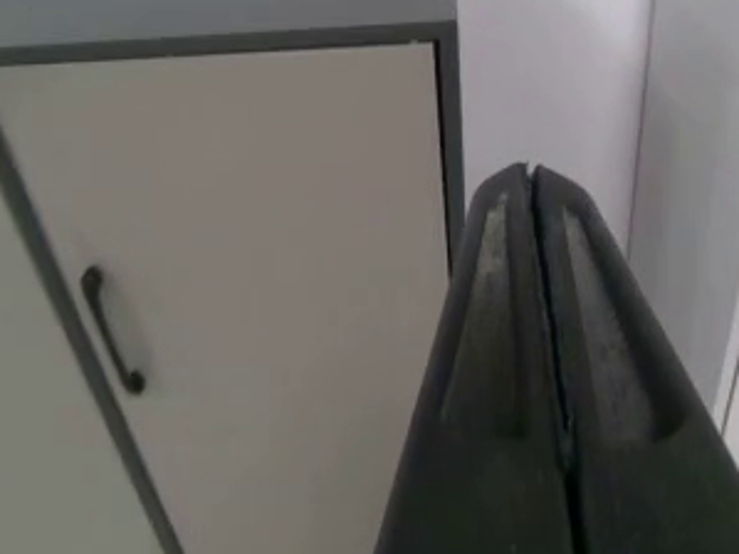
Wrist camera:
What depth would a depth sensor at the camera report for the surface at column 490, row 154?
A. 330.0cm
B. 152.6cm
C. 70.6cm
C
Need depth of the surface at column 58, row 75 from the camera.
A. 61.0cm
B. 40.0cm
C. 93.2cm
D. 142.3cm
B
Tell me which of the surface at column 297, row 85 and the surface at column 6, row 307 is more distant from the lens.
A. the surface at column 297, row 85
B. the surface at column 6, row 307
B
